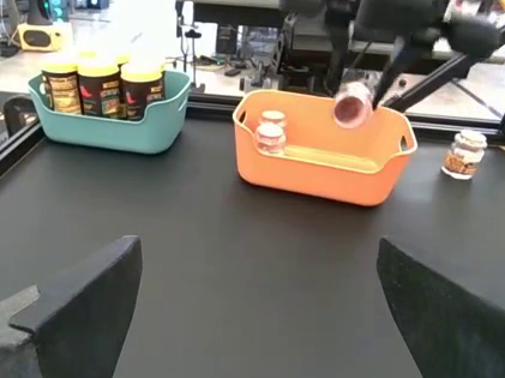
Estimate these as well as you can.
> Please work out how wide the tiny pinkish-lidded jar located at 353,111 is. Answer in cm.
3.5
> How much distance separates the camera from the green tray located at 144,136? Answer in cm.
50.3
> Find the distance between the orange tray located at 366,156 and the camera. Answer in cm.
54.3
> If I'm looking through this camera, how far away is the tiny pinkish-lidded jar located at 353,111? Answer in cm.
39.9
